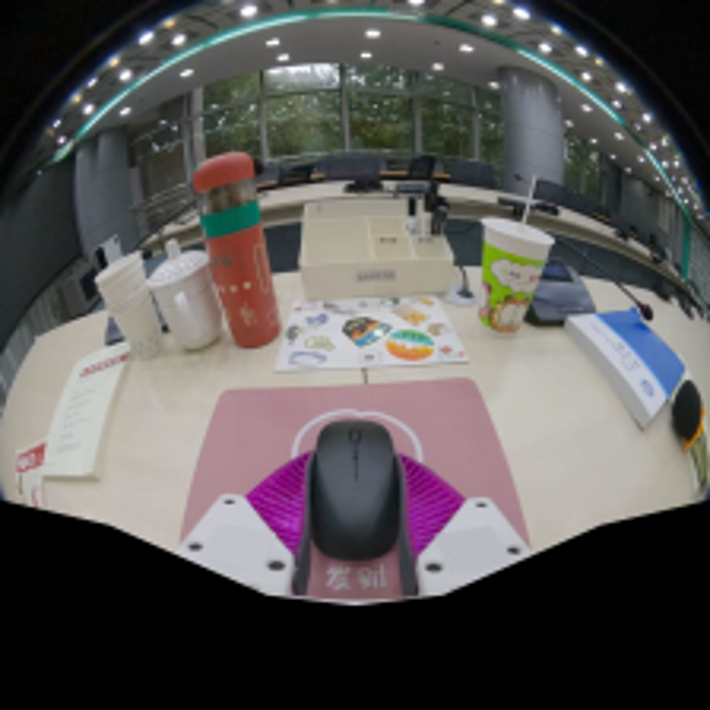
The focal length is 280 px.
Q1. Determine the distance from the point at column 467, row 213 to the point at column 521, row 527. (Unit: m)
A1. about 1.565 meters

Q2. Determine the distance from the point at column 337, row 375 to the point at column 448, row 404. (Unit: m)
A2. about 0.113 meters

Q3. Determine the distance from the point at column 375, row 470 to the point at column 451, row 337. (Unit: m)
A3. about 0.227 meters

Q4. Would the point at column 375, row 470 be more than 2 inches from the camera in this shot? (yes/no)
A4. yes

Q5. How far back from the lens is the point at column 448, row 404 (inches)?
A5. about 9.6 inches

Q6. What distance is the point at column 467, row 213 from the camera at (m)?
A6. about 1.315 meters

